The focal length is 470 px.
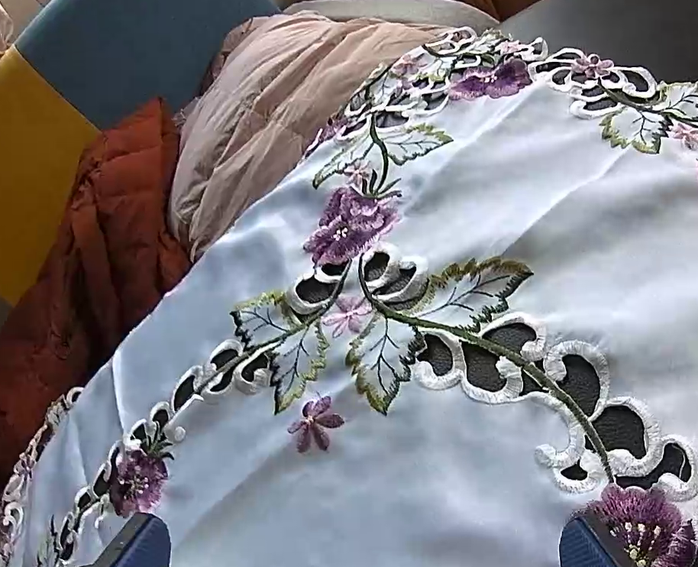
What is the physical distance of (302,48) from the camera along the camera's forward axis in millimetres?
460

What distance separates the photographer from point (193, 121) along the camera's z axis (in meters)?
0.61

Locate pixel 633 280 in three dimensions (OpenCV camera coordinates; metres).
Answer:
(0.115, -0.006, 0.166)

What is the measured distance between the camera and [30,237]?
726mm

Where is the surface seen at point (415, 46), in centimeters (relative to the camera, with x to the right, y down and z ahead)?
(5.9, -22.8, 40.5)

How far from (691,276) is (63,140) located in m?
0.87

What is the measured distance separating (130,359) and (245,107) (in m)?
0.28

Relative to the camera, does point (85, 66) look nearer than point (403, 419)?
No

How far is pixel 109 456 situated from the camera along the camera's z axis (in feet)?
0.94

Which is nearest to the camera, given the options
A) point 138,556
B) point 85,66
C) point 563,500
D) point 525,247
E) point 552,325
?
point 138,556

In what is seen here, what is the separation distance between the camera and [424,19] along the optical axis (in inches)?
17.55

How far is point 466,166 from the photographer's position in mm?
256

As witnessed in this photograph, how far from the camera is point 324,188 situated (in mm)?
315

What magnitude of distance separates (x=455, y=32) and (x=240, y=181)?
244mm

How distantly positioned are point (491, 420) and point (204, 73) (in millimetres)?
777

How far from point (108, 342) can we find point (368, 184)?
1.420 ft

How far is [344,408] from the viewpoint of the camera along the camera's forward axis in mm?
207

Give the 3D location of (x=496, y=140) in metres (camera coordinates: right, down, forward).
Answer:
(0.083, -0.086, 0.255)

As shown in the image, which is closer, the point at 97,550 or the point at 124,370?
the point at 97,550

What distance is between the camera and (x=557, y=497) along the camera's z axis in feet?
0.45

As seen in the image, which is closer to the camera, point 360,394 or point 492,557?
point 492,557

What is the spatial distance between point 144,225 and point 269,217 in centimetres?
27.6

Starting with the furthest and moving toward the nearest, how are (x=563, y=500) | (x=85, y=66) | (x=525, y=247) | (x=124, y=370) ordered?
(x=85, y=66) → (x=124, y=370) → (x=525, y=247) → (x=563, y=500)
